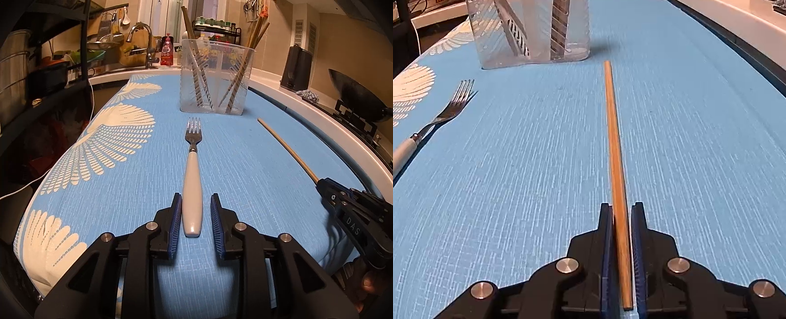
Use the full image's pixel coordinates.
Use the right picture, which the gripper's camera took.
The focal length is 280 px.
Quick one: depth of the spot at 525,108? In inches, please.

I'd estimate 9.0 in.

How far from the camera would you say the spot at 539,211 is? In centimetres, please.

About 14.4 cm.

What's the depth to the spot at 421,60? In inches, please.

It's about 15.4 in away.

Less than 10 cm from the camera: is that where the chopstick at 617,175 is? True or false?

false

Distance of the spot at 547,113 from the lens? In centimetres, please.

About 22.0 cm.

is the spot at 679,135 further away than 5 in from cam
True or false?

true

